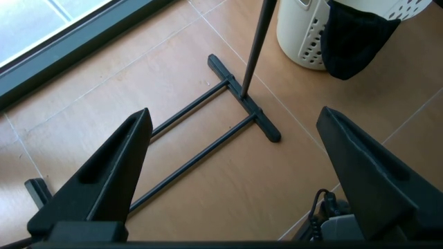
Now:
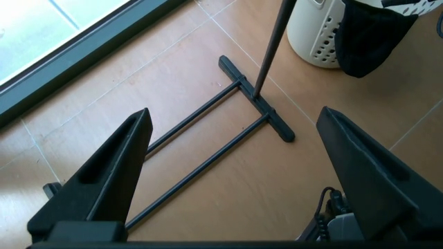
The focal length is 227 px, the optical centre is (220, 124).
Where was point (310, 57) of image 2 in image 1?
[298, 59]
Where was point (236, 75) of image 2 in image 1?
[224, 74]
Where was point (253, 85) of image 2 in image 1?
[241, 84]
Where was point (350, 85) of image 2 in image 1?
[337, 87]
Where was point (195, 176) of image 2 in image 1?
[181, 174]
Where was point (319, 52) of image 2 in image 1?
[307, 53]
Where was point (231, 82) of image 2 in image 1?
[219, 81]
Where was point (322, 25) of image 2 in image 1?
[308, 27]
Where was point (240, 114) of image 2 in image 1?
[228, 113]
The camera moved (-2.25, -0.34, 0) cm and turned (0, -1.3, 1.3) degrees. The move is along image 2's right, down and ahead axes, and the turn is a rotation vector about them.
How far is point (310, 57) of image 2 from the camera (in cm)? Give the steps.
Same point in image 1: (298, 59)
Lens distortion: small
With the camera's turn undone = (298, 59) rotated by (0, 1.3, -1.3) degrees = (302, 57)
Shift in x = 302 − 310 = -8 px, too small to triangulate
Depth by eye ≈ 67.0 cm
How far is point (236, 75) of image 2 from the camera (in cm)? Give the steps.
Same point in image 1: (224, 74)
Lens distortion: small
With the camera's turn undone = (224, 74) rotated by (0, 1.3, -1.3) degrees = (228, 74)
Shift in x = 228 − 236 = -8 px, too small to triangulate
Depth by eye ≈ 68.9 cm
